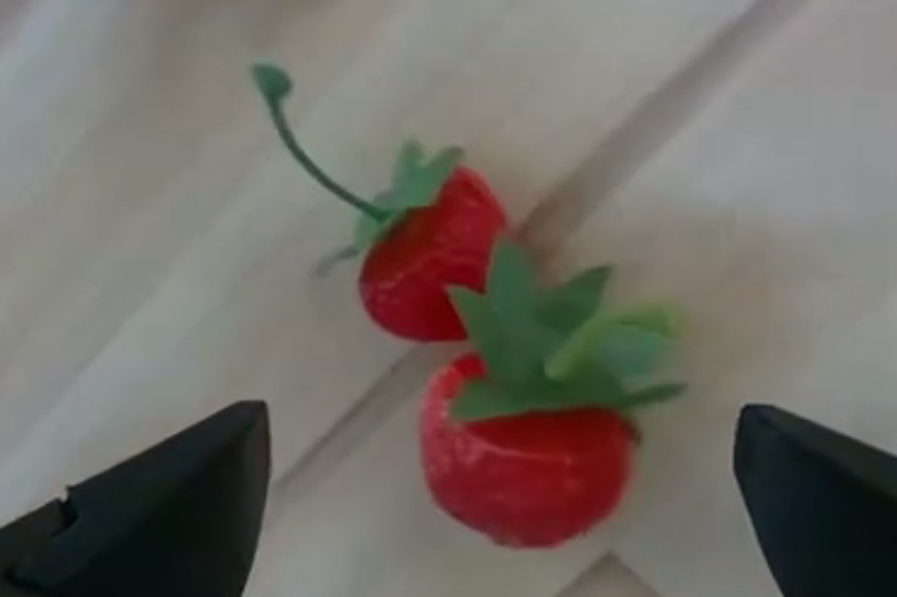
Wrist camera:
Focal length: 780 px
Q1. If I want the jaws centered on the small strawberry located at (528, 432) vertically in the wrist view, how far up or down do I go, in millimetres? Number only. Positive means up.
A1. 2

